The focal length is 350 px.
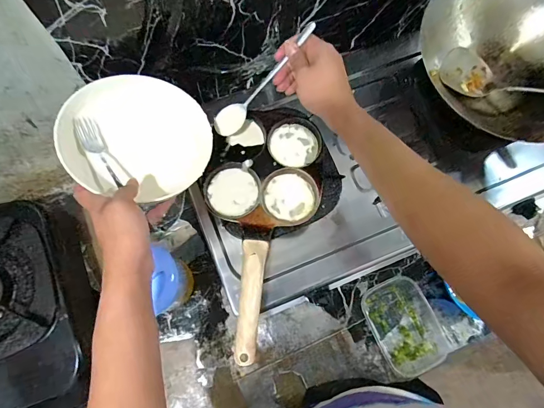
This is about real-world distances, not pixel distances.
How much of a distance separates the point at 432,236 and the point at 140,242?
310mm

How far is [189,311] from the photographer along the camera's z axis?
2.162ft

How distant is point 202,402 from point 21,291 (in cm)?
35.1

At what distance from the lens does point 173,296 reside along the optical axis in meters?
0.499

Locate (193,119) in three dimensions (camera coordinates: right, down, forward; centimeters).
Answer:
(-11.1, -12.0, 49.7)

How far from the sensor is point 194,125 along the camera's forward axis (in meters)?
0.496

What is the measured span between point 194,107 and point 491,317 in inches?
17.04

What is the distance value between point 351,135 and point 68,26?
1.181 ft

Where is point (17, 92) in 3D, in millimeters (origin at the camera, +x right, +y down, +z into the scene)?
(-343, -150, 473)

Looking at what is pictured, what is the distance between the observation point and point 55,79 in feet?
1.568

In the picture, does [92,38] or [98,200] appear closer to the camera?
[98,200]

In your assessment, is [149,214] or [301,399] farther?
[301,399]

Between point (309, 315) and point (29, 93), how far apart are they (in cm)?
57.2

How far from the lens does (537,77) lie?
60.5 centimetres

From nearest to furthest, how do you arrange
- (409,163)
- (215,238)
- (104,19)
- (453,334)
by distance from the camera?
(409,163)
(104,19)
(215,238)
(453,334)

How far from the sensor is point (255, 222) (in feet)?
1.736

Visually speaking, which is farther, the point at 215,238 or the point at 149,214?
the point at 215,238

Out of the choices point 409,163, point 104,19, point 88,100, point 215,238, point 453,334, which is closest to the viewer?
point 409,163

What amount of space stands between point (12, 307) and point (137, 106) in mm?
374

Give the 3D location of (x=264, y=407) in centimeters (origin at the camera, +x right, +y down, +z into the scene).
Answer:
(-1.3, 35.9, 62.0)

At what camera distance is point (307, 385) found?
0.624 m

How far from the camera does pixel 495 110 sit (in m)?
0.617

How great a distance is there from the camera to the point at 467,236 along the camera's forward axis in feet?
1.137
